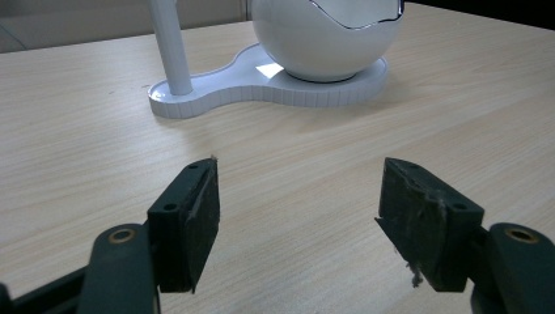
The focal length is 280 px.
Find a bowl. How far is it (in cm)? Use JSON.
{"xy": [325, 37], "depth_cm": 21.3}
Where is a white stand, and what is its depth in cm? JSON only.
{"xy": [253, 80], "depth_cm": 26.4}
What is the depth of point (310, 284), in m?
0.122
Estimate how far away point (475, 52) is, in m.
0.371
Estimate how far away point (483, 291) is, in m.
0.063
